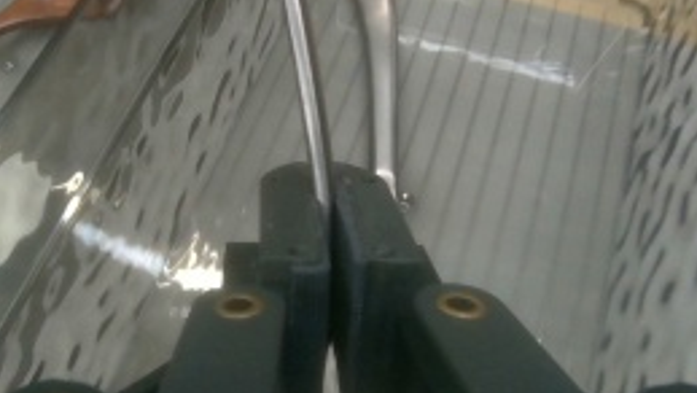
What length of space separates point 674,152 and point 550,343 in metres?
0.07

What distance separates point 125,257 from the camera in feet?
0.57

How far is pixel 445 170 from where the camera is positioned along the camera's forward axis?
0.757ft

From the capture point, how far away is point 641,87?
9.74 inches

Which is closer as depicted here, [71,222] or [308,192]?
[308,192]

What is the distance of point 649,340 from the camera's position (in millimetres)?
174

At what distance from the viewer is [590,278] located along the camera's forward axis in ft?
0.71

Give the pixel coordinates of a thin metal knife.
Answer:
[297,22]

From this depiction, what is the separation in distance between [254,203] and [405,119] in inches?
2.72

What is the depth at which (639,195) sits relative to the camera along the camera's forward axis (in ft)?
0.70

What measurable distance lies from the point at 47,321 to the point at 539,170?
17.8 cm

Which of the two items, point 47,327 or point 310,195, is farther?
point 47,327

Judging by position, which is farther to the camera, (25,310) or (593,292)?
(593,292)

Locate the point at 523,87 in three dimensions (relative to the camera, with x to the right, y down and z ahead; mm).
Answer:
(69, -44, 247)

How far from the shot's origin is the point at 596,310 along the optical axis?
21.2 cm

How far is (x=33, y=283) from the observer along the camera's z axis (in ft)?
0.43

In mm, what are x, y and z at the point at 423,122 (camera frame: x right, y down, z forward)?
(29, -30, 239)

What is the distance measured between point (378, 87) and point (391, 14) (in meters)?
0.04
